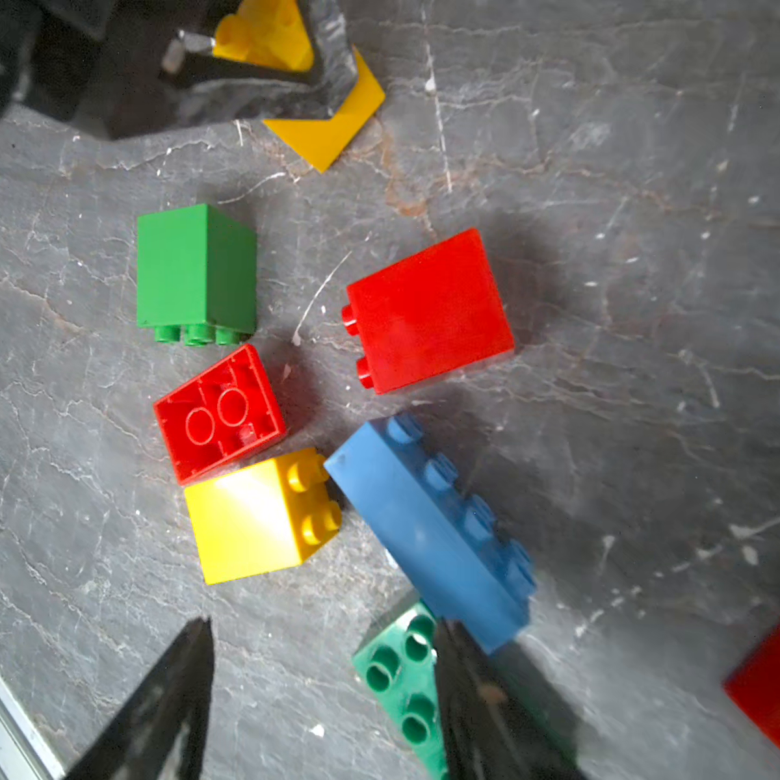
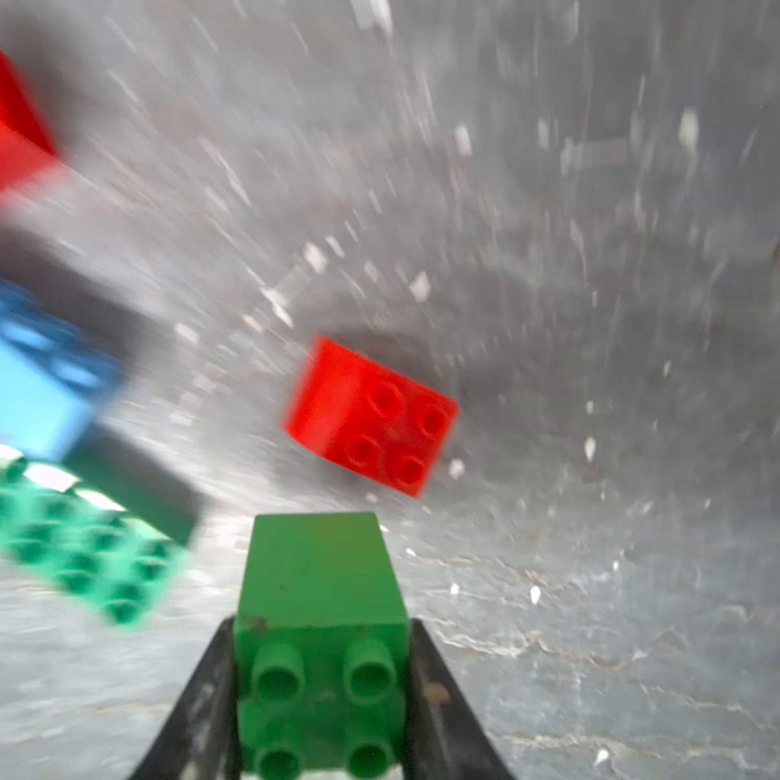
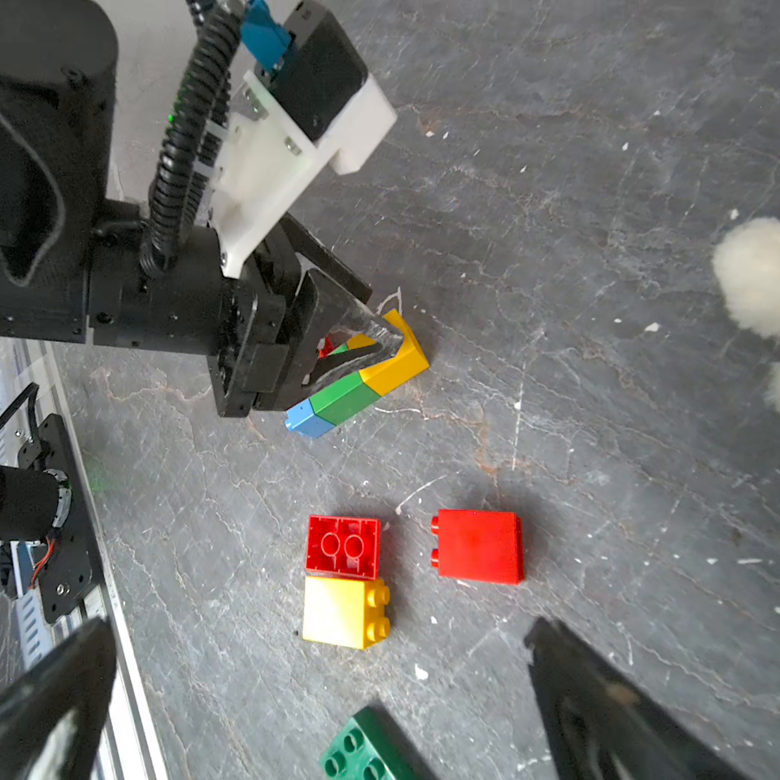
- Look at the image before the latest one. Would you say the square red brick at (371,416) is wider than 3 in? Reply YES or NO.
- NO
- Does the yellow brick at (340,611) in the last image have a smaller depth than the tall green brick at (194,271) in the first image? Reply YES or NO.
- NO
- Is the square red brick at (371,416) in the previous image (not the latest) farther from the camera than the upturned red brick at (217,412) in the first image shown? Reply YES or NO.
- NO
